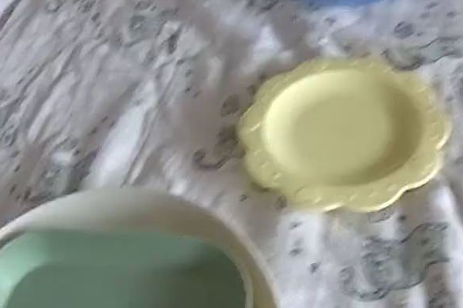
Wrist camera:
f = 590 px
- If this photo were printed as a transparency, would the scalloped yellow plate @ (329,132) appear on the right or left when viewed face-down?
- Left
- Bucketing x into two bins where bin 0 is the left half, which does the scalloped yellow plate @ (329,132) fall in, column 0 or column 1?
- Column 1
